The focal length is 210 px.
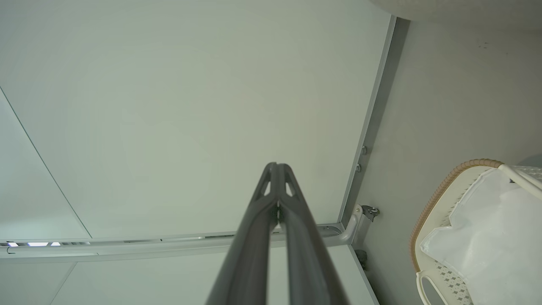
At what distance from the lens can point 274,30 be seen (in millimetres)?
589

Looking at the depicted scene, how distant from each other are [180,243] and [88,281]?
0.338 metres

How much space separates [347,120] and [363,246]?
0.585m

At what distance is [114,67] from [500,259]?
0.996 m

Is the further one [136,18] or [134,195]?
[134,195]

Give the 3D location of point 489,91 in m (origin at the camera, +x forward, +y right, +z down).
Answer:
(0.412, 0.454, -0.124)

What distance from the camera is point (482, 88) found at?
1.400 feet

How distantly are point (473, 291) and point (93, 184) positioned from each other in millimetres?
1147

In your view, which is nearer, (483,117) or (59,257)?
(483,117)

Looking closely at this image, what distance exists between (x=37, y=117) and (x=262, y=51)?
0.740 meters

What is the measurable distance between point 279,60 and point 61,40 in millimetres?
604

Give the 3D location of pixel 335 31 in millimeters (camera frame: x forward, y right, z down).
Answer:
(600, 188, -348)

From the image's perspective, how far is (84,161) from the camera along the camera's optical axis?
0.720 metres

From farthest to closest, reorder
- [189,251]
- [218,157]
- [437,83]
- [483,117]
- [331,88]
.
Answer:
[189,251] → [218,157] → [331,88] → [437,83] → [483,117]

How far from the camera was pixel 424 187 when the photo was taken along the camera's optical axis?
594mm

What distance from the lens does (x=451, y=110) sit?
503mm

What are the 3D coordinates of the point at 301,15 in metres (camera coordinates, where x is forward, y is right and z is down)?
(0.574, 0.086, -0.380)

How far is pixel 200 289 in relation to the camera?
2.461 feet

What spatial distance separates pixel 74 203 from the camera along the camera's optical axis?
0.812 m

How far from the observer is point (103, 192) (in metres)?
0.800

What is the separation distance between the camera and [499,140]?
1.307 ft

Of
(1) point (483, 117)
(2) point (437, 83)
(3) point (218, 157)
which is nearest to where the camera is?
(1) point (483, 117)

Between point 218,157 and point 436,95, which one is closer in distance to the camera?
point 436,95
